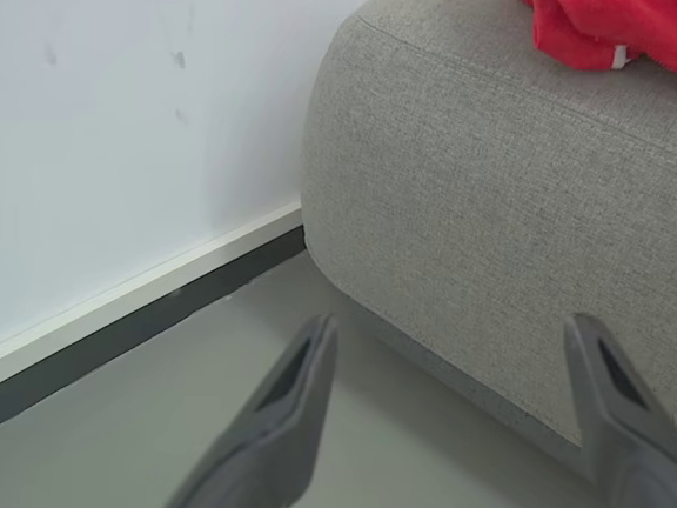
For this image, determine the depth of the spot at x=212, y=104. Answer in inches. 21.3
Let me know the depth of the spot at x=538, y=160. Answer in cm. 32.9
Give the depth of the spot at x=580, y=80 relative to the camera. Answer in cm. 32.6
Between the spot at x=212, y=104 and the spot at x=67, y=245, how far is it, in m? 0.169
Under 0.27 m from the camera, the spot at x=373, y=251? no
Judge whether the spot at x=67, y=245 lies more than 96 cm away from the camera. no
